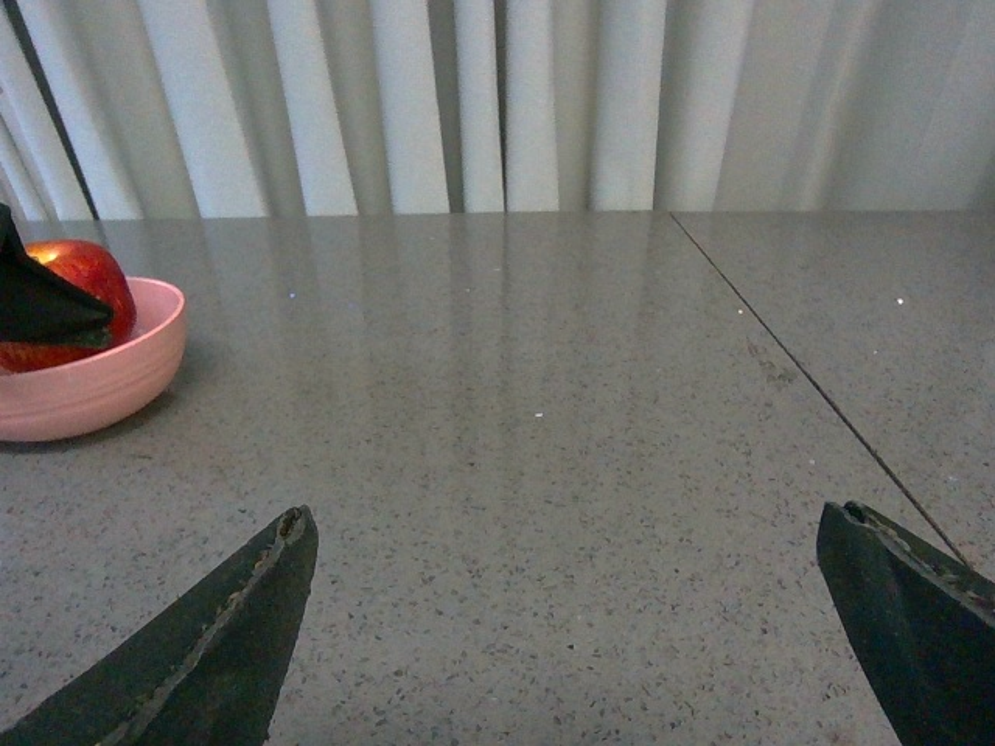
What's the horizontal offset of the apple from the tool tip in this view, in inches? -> Left by 9.0 inches
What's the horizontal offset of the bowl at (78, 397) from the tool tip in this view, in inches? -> Left by 8.4 inches
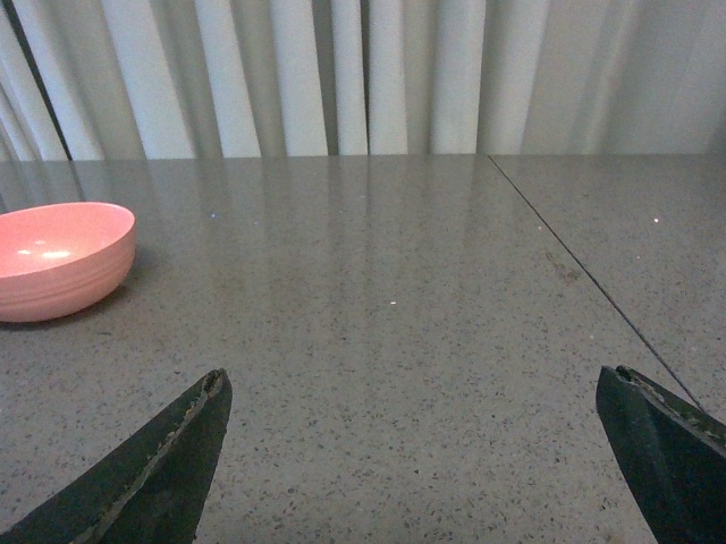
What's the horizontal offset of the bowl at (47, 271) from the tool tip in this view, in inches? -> Left by 8.3 inches
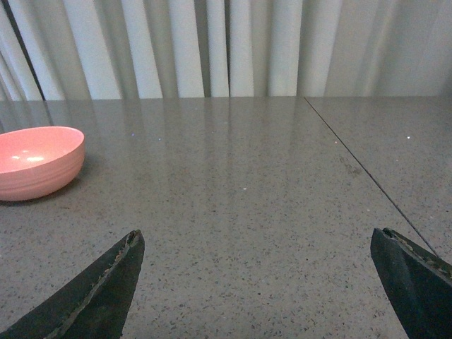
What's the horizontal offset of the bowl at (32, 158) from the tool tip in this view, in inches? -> Left by 11.0 inches
